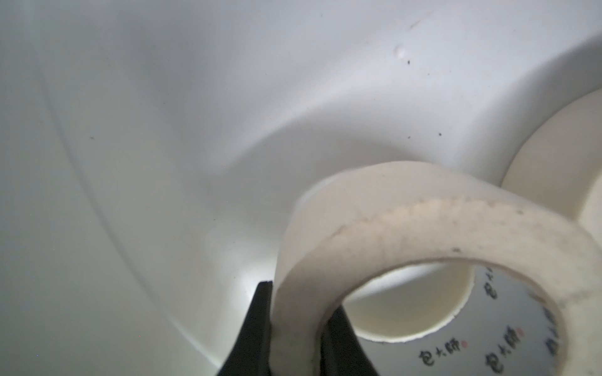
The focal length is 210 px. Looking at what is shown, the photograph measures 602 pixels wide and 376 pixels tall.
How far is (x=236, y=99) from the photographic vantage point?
0.120m

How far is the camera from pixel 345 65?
0.106 metres

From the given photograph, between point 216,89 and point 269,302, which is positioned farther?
point 216,89

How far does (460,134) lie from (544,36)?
0.048 meters

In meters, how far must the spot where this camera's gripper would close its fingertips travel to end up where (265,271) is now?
0.052

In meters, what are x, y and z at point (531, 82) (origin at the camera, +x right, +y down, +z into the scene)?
(0.107, -0.040, 0.095)

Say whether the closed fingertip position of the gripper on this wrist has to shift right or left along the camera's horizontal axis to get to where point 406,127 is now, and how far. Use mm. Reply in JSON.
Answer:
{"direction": "right", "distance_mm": 55}

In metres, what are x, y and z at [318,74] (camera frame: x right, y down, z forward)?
(0.012, -0.050, 0.109)

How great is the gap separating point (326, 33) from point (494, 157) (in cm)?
10.1

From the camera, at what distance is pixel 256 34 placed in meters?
0.112

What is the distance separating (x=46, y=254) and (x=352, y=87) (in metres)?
0.143

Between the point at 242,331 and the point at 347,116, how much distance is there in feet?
0.323

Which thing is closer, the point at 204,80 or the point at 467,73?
the point at 467,73

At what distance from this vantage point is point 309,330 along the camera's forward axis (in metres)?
0.068

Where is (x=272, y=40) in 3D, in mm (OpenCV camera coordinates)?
(-12, -67, 111)

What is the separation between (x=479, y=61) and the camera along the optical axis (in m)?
0.097

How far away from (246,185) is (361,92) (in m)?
0.082

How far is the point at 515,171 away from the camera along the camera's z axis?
0.331 ft

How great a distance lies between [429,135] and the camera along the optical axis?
0.106m

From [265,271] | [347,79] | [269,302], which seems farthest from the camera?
[265,271]

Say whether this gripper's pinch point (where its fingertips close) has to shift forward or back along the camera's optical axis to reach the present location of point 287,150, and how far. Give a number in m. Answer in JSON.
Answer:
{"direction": "forward", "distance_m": 0.025}

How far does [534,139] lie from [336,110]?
92 mm

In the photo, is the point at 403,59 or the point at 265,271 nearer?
the point at 403,59

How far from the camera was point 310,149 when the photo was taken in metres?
0.117

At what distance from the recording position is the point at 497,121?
0.328 ft

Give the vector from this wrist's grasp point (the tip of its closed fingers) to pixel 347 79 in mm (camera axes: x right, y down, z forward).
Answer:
(26, -97, 12)

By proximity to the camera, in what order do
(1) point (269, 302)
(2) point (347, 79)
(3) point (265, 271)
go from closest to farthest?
(1) point (269, 302) < (2) point (347, 79) < (3) point (265, 271)
